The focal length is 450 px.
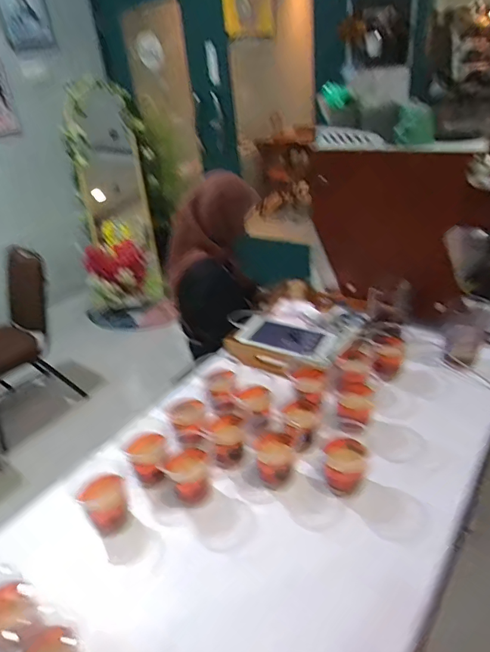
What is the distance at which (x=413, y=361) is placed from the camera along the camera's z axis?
37.77 inches

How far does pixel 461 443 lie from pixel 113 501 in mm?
622

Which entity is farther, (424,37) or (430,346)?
(424,37)

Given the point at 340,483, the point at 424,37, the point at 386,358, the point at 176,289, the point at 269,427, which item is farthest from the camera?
the point at 424,37

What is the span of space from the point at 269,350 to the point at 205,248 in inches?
23.60

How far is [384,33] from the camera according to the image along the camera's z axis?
1996mm

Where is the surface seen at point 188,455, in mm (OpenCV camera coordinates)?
(-93, 214, 729)

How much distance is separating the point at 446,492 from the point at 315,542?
0.236 m

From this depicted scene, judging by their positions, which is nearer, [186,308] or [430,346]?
[430,346]

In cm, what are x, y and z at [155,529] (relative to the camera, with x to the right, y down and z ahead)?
(-14.4, 32.6, 70.5)

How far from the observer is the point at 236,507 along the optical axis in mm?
730

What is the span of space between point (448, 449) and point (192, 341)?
0.969 m

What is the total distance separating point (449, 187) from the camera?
94.0cm

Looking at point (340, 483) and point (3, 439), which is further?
point (3, 439)

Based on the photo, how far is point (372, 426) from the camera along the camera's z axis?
2.716ft

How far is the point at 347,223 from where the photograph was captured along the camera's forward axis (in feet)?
4.712

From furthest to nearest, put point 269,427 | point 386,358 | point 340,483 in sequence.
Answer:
1. point 386,358
2. point 269,427
3. point 340,483

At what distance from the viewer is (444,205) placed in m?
1.021

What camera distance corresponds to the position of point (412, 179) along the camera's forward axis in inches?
40.56

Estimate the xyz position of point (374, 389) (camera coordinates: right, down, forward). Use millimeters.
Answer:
(250, 123, 865)

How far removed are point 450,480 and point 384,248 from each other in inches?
32.46

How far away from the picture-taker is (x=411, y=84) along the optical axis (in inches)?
81.09

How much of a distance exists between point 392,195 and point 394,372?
48.4 centimetres
